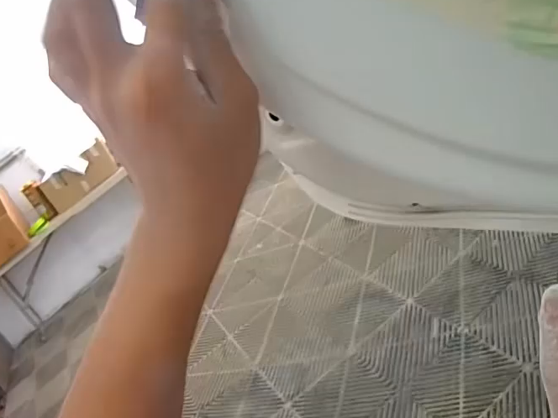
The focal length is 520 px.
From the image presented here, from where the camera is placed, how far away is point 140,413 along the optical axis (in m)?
0.253

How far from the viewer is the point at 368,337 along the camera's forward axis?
4.131 feet

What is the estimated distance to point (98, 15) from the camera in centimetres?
20.0

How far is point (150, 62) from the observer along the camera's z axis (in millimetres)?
201

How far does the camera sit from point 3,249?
231.4cm
